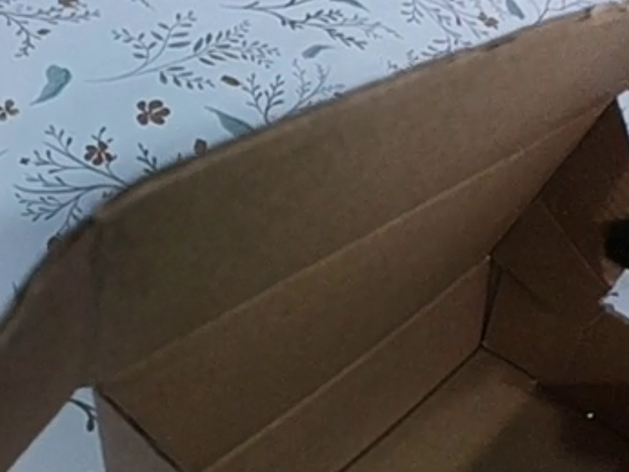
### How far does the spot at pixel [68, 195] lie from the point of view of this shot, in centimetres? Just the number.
24

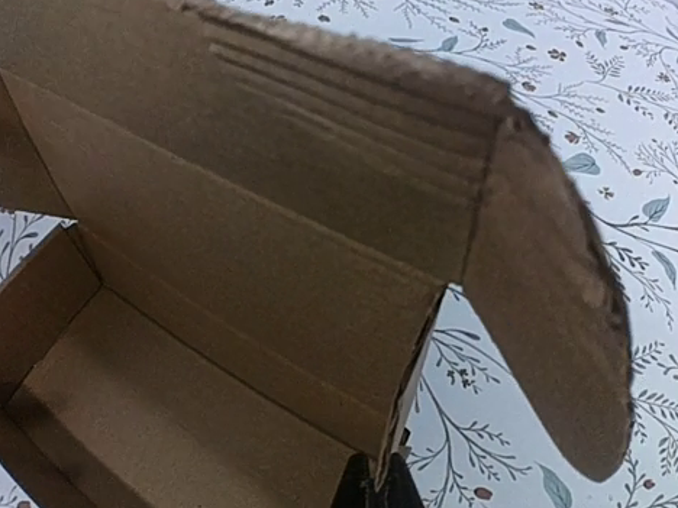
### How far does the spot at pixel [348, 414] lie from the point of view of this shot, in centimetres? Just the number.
17

